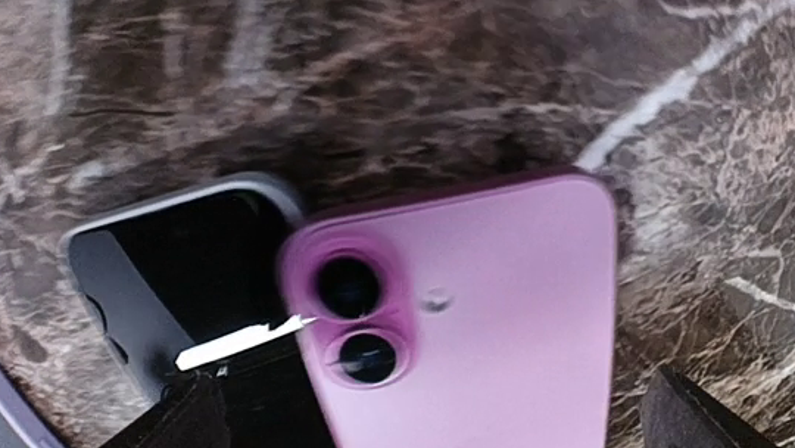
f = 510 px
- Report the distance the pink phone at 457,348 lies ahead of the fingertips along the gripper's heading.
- ~14 mm
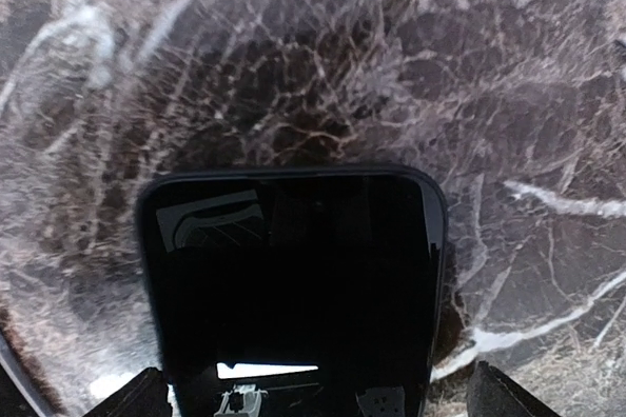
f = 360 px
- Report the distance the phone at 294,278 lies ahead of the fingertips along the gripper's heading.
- ~11 mm
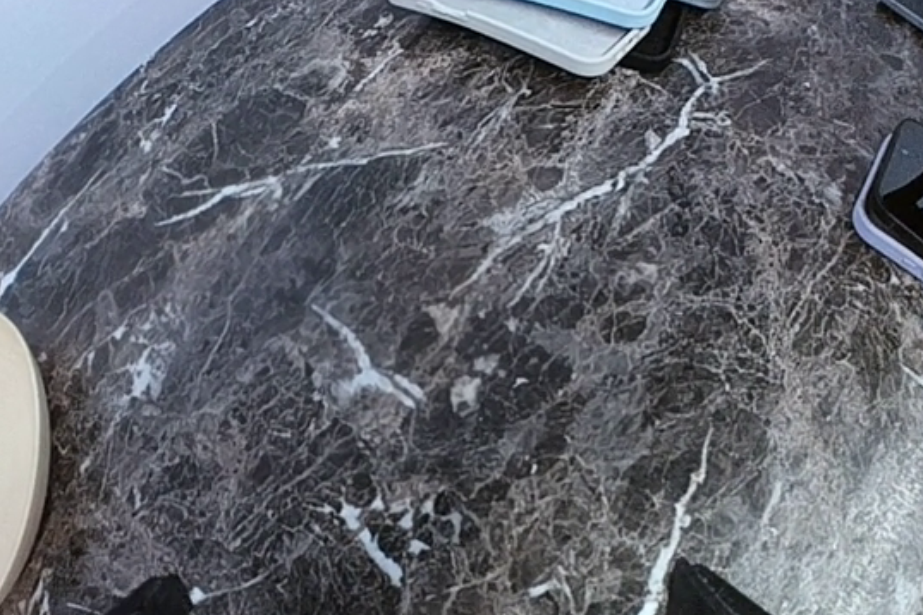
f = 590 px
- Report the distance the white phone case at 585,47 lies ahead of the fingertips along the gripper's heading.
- ~242 mm
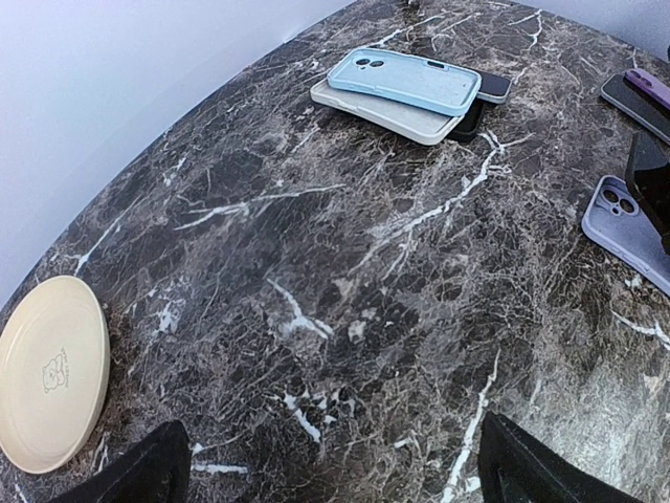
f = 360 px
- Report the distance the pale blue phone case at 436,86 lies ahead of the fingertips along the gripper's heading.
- ~289 mm
